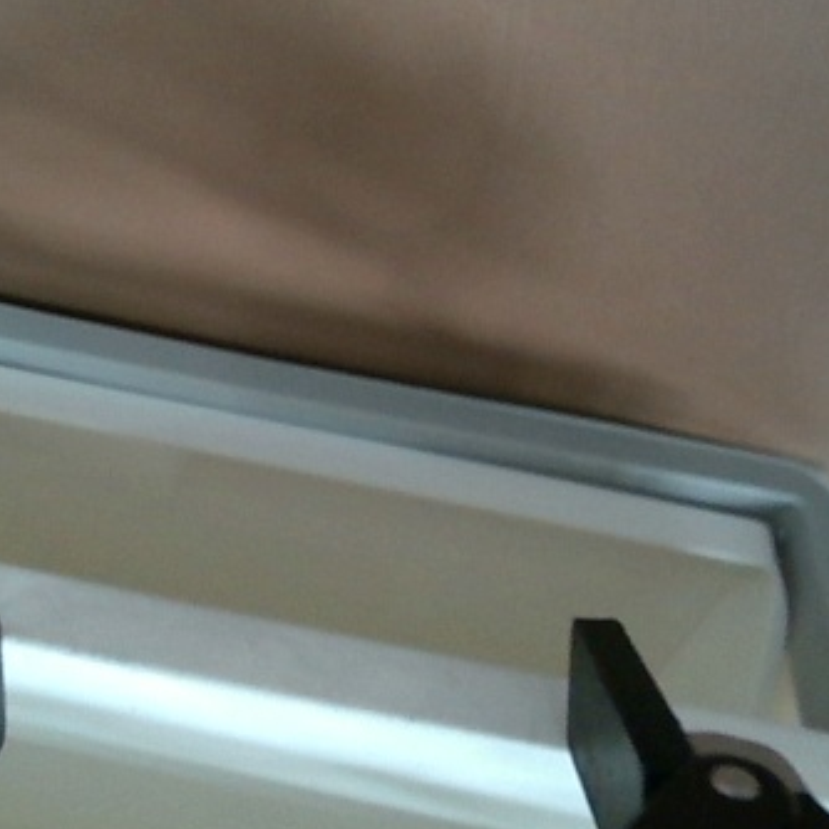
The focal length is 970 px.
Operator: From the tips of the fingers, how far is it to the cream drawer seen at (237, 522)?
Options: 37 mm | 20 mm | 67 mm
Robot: 67 mm
